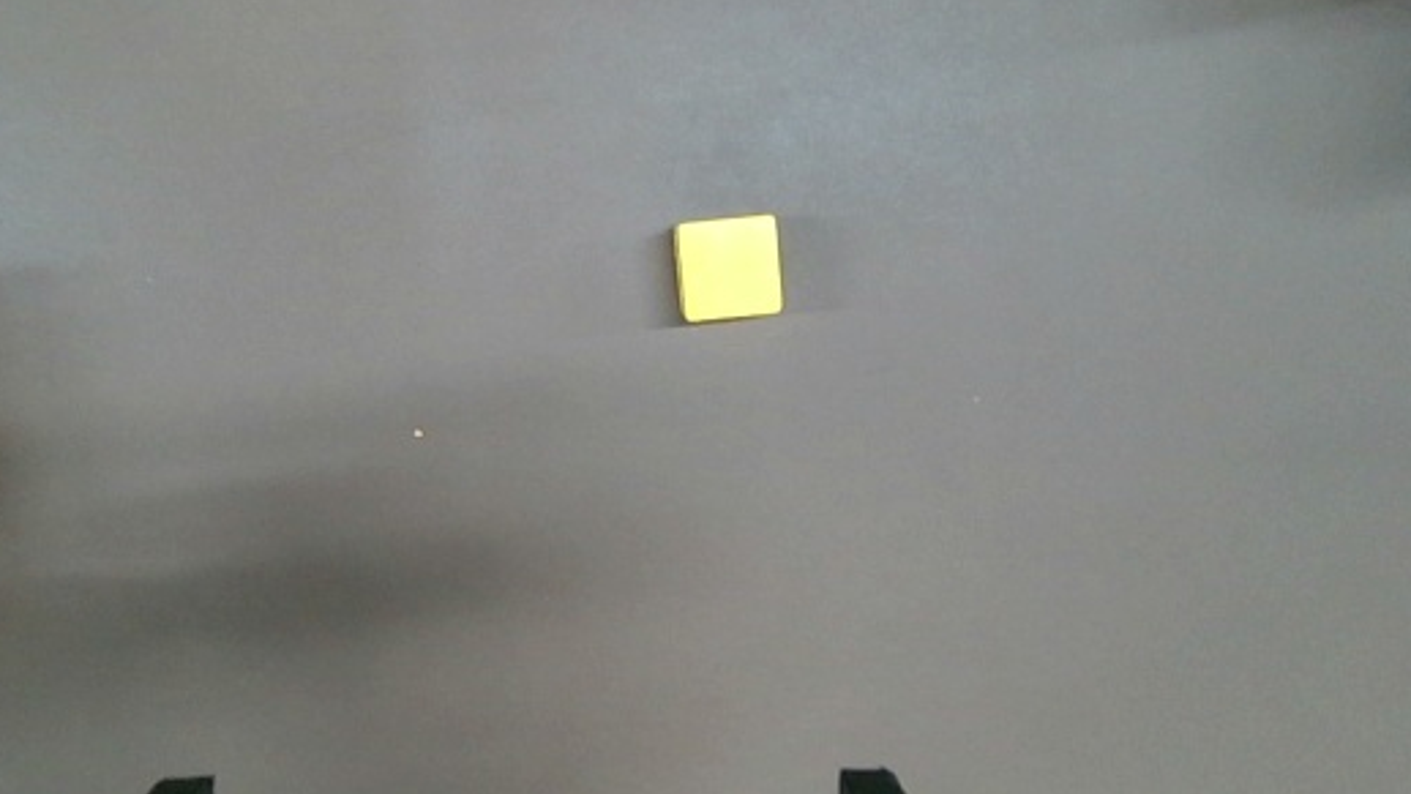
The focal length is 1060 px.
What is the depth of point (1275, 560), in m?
0.587
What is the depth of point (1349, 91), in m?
0.545
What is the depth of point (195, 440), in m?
0.599
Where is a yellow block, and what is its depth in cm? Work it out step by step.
Position in the image: (730, 255)
Endpoints: (677, 273), (780, 263)
Size in the image = sqrt((780 - 677)^2 + (273 - 263)^2) = 103 px
True size ≈ 5.2 cm
Distance = focal length * true size / size in the image = 1060 * 5.2 / 103 = 53.5 cm
